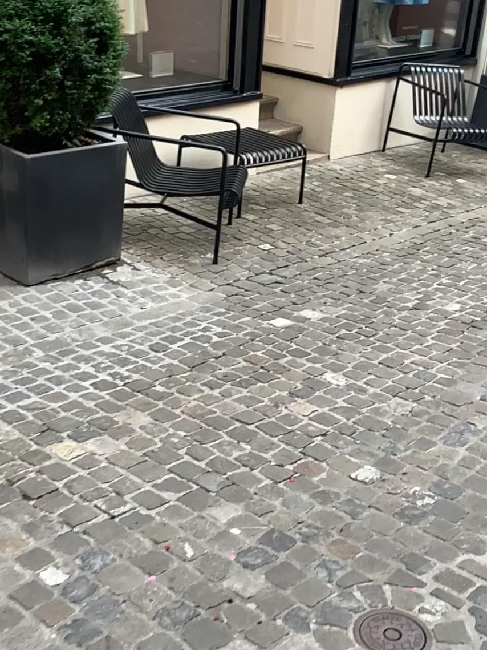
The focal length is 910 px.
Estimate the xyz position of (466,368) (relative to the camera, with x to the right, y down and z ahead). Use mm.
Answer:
(909, 178, 3687)

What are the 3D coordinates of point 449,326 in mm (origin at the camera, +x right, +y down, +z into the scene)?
(942, 5, 4152)

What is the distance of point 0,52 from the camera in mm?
3979

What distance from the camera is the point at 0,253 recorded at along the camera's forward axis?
4.31m

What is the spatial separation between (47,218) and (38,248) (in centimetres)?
14

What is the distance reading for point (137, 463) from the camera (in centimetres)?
287

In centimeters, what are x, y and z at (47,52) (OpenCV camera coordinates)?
(-84, -116, 402)

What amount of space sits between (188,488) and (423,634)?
888mm

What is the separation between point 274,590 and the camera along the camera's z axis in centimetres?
228

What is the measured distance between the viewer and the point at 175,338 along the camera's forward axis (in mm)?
3879

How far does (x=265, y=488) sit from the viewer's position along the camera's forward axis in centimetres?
275

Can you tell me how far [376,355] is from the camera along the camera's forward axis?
3789 millimetres

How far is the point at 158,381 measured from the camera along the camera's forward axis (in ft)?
11.4

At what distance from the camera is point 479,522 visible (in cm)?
260
